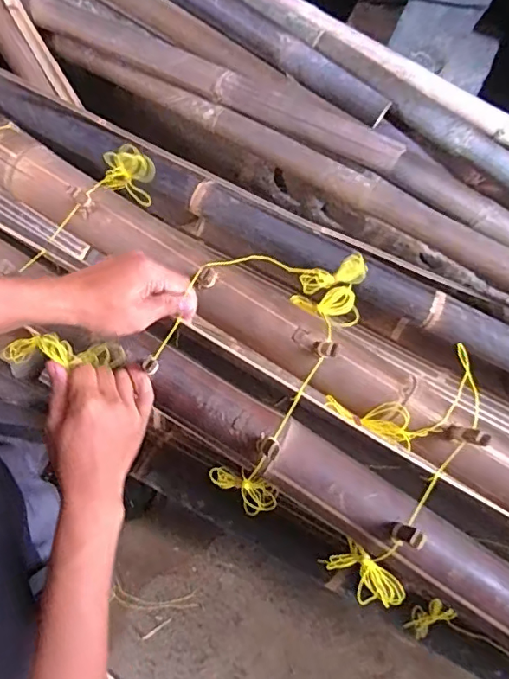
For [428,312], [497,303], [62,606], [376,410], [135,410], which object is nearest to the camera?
[62,606]

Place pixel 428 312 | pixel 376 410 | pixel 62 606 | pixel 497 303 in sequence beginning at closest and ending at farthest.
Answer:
pixel 62 606, pixel 376 410, pixel 428 312, pixel 497 303

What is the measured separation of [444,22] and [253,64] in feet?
2.389

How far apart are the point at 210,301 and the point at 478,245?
0.782 m

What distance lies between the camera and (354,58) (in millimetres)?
1238

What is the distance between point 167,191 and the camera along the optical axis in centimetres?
103.3

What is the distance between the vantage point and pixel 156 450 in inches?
43.58

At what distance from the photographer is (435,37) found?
1.644 metres

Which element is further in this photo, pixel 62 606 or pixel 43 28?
pixel 43 28

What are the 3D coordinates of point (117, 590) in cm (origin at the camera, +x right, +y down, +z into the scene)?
(-37.5, 66.7, 139.0)

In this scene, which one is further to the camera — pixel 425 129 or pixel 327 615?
pixel 327 615

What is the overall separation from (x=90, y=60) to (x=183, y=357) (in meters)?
1.075

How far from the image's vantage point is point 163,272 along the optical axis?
19.33 inches

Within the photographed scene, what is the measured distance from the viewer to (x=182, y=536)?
1433mm

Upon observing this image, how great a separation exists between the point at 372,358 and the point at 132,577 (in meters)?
1.128

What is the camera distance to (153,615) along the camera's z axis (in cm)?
137.8

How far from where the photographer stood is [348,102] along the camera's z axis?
1.251 m

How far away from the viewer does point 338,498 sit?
54.6 centimetres

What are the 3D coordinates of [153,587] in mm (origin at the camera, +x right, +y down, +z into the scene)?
(-277, 657, 1394)

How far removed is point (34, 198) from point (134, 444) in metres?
0.320

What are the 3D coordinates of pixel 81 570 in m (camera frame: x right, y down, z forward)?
(-0.145, 0.190, 0.426)

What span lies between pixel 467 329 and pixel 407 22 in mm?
1129

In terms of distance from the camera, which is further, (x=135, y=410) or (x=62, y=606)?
(x=135, y=410)
